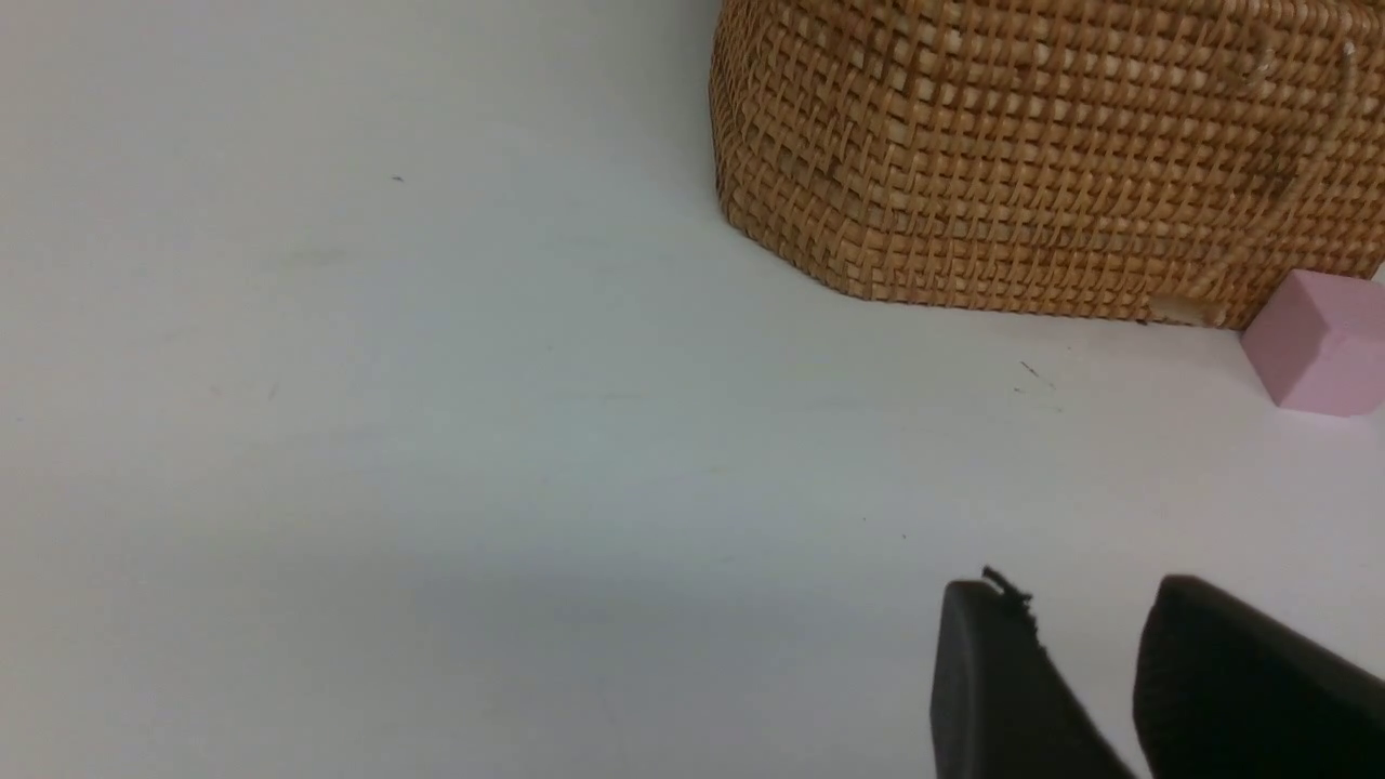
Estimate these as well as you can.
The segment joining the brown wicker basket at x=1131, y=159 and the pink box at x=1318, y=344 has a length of 9.1 cm.
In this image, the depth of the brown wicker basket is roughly 30.1 cm.
